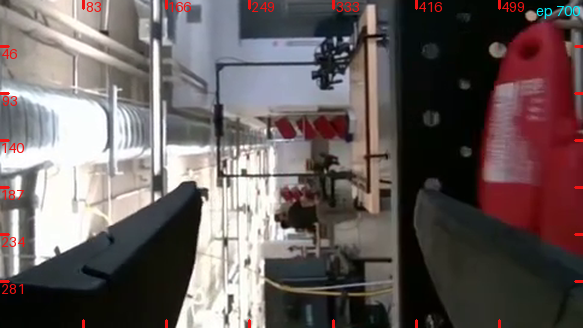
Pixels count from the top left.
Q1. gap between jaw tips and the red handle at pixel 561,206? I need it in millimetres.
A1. 67

